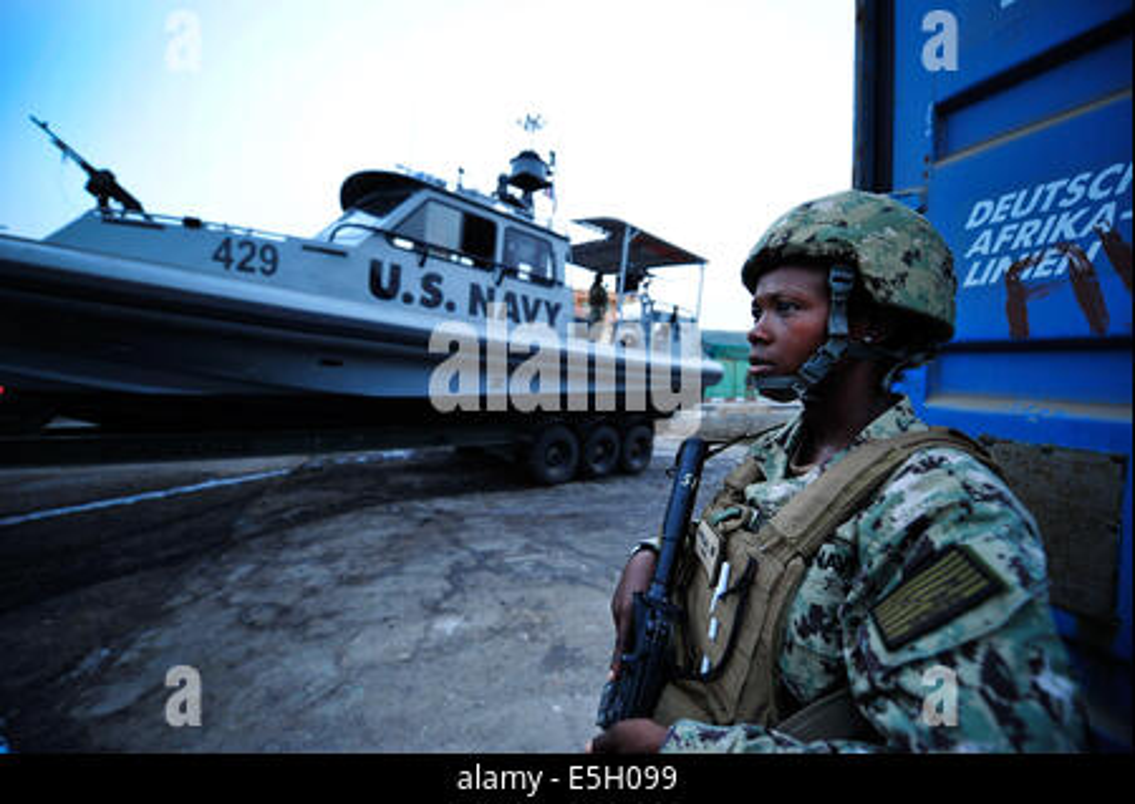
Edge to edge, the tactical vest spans 35 centimeters.
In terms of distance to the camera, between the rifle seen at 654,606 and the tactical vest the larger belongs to the rifle.
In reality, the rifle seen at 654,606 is 8 centimeters wide.
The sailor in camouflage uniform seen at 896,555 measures 48 centimeters across.
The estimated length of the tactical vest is 53 centimeters.
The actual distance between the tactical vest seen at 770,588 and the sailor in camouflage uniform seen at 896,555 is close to 17 centimeters.
